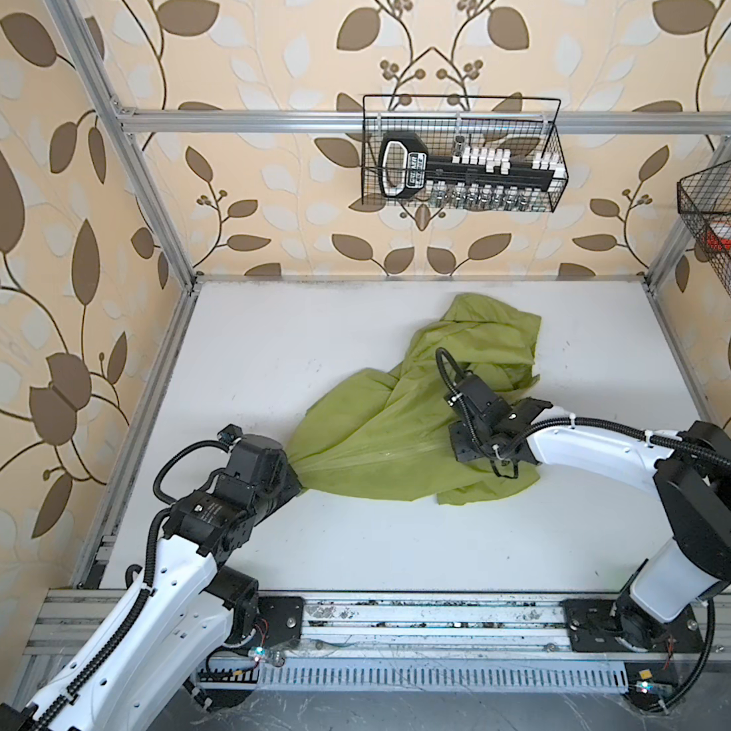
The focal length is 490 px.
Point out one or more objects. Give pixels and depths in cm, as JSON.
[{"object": "aluminium base rail", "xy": [338, 627], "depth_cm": 76.8}]
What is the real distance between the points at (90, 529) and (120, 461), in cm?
13.2
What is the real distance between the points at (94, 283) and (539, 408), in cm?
81.3
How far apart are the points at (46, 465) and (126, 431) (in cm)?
22.9
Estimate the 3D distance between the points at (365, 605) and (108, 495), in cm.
53.7
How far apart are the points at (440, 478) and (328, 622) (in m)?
0.289
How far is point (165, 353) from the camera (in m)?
1.148
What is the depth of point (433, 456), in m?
0.897
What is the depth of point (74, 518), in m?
0.848
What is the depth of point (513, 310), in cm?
115.6
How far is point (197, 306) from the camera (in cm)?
118.7
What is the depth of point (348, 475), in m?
0.872
